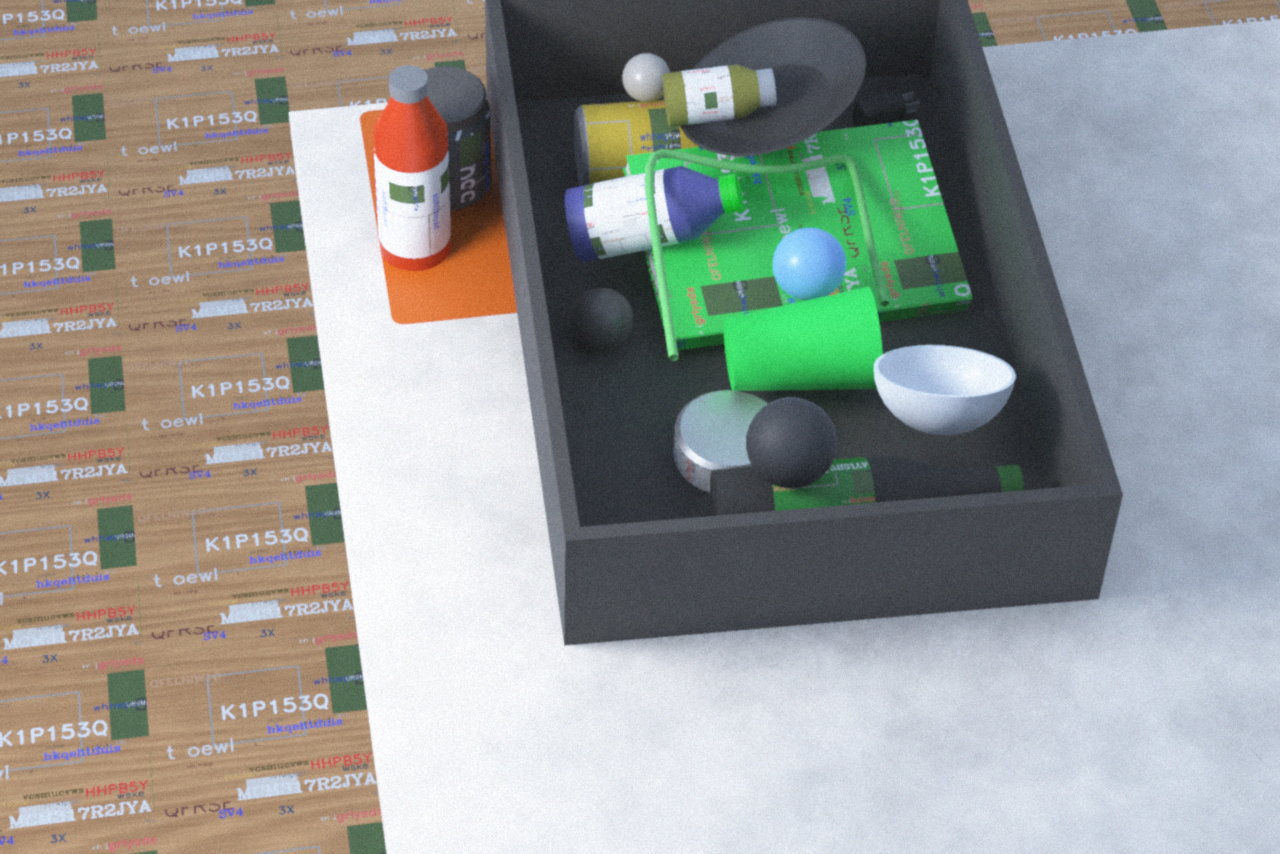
Q: Which one's further back, the surface at (899, 606) or the plug at (883, 109)? Reply in plain English.
A: Checking the surface at (899, 606) against the plug at (883, 109), the farther from the camera turns out to be the plug at (883, 109).
Q: Could you estimate how far the surface at (896, 230) is from the camera? Reply in plain English.
A: The distance from the camera to the surface at (896, 230) comes out to 2.36 m.
Q: Could you tell me how far apart the plug at (883, 109) and the bowl at (943, 387) really are? Reply in plain English.
A: The actual distance between the plug at (883, 109) and the bowl at (943, 387) is close to 0.34 m.
Q: When you look at this photo, can you tell me which of the two, the surface at (108, 533) or the surface at (824, 330), is positioned farther away from the camera that took it? Reply in plain English.
A: Of the surface at (108, 533) and the surface at (824, 330), the one with the larger depth is the surface at (108, 533).
Q: Can you tell how far the bottle at (412, 175) is from the camera? Reply in plain English.
A: The distance from the camera to the bottle at (412, 175) is 2.30 m.
